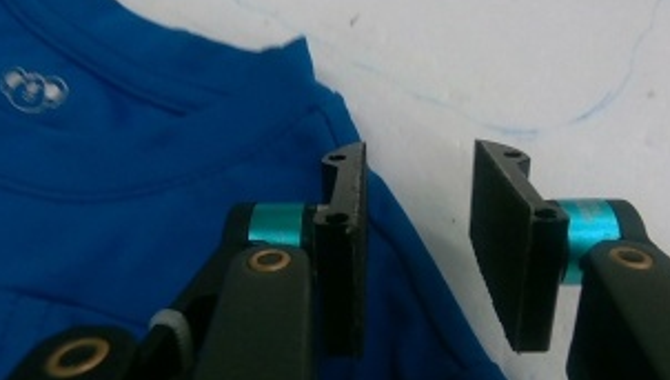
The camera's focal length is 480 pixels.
[request] So how far away from us is the spot at pixel (349,36) in this picture? Round it. Spell it out.
[reply] fourteen centimetres
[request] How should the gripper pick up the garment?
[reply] Pinch a fold or edge of the cloth gently and lift slowly so it doesn't slip or stretch.
[request] Give me the range from the camera to the spot at pixel (646,65). Round it. Spell it out.
[reply] thirteen centimetres
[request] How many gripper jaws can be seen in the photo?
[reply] Two
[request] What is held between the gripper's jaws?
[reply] Nothing, the jaws are open
[request] The T-shirt near (127,176) closer than 6 centimetres to the lens?
[reply] no
